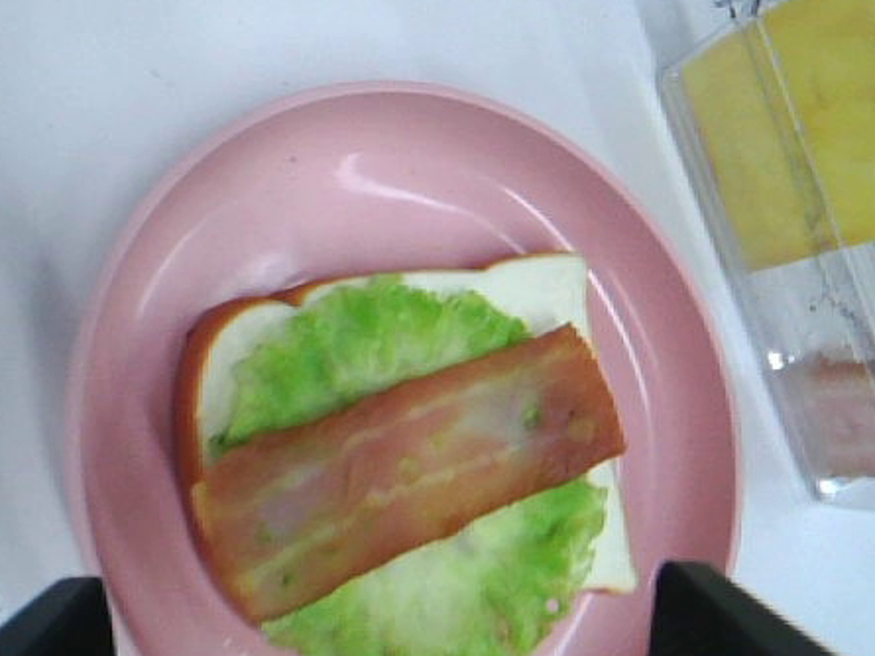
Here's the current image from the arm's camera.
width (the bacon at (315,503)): 0.042 meters.
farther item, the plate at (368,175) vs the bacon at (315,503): The plate.
